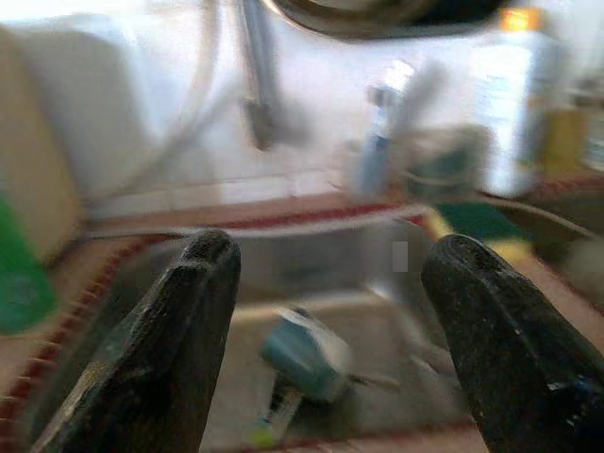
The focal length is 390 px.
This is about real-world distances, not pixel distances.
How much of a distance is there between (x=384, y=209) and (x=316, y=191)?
0.393ft

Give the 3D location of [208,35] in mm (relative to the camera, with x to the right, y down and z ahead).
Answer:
(-125, -242, 488)

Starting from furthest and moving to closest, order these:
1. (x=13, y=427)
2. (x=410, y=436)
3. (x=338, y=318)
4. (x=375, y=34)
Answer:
(x=338, y=318)
(x=375, y=34)
(x=13, y=427)
(x=410, y=436)

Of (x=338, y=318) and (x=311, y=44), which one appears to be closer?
(x=311, y=44)

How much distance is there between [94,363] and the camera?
6.1 cm

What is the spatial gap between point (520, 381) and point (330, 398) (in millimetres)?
400

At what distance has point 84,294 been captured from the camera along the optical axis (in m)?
0.419

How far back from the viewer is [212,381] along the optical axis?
82 mm

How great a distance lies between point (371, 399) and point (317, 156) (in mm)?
339

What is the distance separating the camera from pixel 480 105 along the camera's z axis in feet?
1.628

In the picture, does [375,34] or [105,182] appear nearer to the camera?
[375,34]

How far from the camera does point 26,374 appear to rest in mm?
321

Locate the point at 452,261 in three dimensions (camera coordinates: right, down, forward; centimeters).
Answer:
(3.6, 0.9, 9.2)

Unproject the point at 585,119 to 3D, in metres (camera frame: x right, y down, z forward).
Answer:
(0.405, -0.149, 0.544)

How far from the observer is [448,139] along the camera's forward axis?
1.576 feet

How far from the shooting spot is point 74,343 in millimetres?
364

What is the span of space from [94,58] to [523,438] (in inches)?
23.15

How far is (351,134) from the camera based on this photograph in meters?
0.559

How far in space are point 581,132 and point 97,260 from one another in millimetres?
694

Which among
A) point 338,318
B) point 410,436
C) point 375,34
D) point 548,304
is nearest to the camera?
point 548,304

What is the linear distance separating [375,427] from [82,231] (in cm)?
46.6

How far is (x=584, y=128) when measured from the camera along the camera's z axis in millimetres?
548

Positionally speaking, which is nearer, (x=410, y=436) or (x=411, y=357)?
(x=410, y=436)
